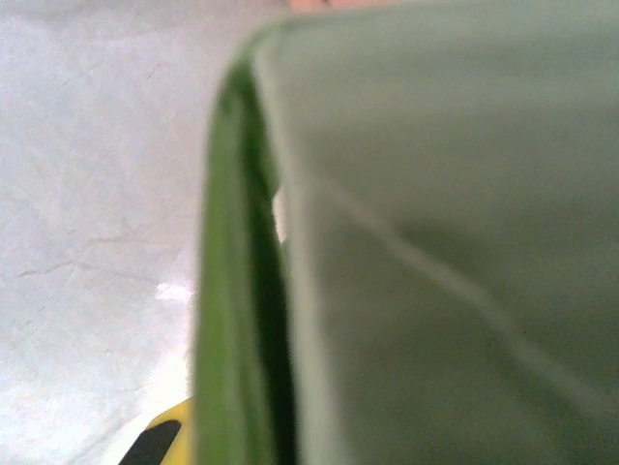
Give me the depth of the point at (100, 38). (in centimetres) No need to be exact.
Around 17 cm.
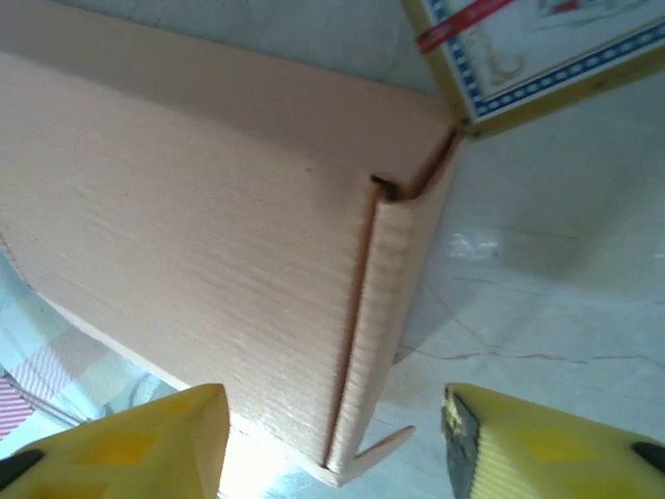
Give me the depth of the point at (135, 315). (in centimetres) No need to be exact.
Around 14 cm.
